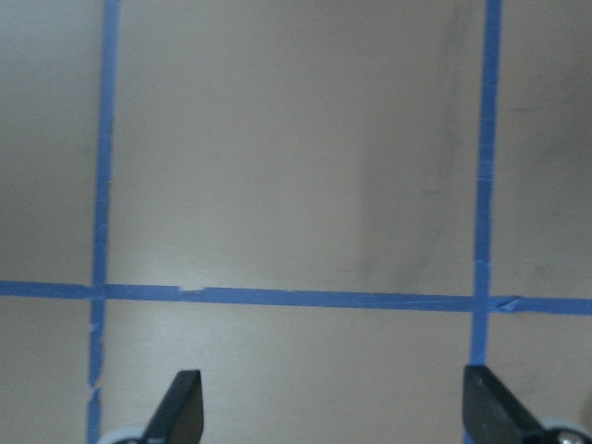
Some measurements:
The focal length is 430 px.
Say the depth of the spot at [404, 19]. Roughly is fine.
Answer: approx. 267 mm
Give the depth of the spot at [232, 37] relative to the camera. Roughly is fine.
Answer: approx. 274 mm
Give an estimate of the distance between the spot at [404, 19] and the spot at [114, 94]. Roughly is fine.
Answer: approx. 191 mm
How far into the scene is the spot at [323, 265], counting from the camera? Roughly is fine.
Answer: approx. 271 mm
